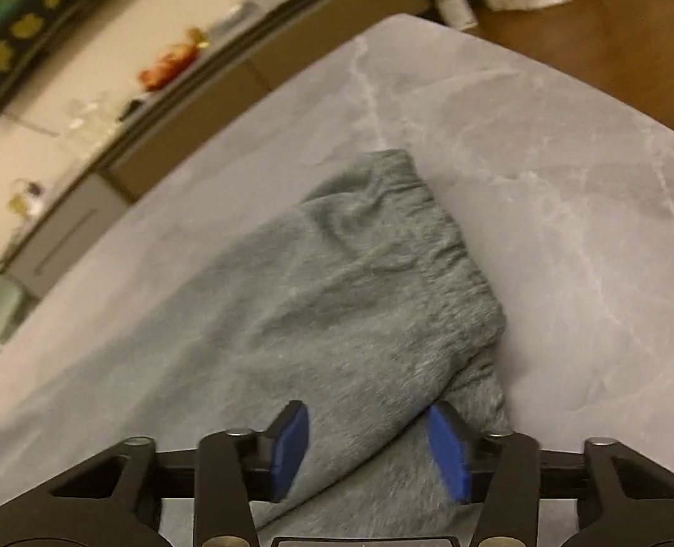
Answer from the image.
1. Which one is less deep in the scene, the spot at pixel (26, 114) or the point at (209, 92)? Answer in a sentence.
Between the spot at pixel (26, 114) and the point at (209, 92), the one closer to the camera is the point at (209, 92).
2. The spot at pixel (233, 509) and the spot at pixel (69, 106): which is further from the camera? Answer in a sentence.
Ranking the spot at pixel (233, 509) and the spot at pixel (69, 106) by depth, the farther comes out as the spot at pixel (69, 106).
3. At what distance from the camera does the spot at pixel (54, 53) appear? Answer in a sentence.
The spot at pixel (54, 53) sits 1.27 meters from the camera.
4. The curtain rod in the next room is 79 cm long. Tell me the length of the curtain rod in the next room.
The curtain rod in the next room is 79 cm long.
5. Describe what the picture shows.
A greyish-green piece of fabric lies folded on a pale, veined surface in front of a black gripper with blue pads, with a blurry counter holding various items in the background.
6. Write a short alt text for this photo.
A gripper reaches toward a crumpled grey cloth on a marbled tabletop.
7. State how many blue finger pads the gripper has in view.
Two blue pads
